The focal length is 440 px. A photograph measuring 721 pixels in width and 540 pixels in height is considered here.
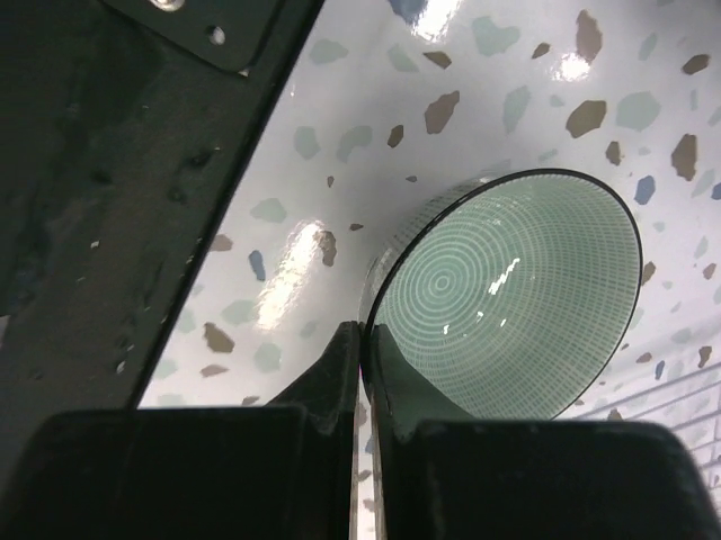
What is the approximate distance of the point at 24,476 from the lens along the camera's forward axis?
0.031 m

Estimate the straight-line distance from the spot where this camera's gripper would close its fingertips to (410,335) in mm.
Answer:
35

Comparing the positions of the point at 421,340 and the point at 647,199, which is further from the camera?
the point at 647,199

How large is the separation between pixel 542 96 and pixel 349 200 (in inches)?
3.94

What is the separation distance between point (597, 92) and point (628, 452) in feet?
0.715

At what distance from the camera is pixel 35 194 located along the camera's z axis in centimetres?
17.6

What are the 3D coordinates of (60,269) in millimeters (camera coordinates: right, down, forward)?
(-135, -3, 191)

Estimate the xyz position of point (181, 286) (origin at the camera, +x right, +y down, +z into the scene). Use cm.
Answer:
(-8.8, 0.4, 20.8)

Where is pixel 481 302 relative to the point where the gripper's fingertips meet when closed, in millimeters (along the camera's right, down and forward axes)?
(49, -7, 40)

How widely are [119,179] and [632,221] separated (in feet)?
0.642

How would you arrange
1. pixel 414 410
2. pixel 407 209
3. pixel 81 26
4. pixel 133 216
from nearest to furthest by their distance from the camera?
pixel 414 410, pixel 81 26, pixel 133 216, pixel 407 209

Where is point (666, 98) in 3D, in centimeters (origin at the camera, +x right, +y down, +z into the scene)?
(14.4, -8.7, 21.3)

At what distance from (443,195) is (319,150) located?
0.203 feet

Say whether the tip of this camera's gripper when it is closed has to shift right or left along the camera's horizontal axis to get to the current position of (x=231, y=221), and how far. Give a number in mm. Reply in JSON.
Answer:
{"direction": "left", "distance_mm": 61}

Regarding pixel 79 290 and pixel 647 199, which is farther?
pixel 647 199

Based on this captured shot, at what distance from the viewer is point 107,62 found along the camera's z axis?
162 mm

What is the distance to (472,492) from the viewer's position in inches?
1.19

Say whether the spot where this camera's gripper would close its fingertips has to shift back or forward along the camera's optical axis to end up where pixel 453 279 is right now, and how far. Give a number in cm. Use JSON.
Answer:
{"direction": "forward", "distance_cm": 3.5}

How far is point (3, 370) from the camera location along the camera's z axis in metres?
0.206

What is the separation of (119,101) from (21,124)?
0.119 ft

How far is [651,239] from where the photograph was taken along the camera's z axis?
24.9 cm

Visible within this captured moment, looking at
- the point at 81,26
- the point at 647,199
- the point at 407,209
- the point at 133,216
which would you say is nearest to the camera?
the point at 81,26

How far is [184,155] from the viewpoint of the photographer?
0.596 ft

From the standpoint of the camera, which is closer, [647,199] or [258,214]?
[258,214]

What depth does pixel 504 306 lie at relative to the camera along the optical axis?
0.189 m

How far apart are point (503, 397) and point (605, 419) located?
0.179m

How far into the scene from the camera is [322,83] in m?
0.182
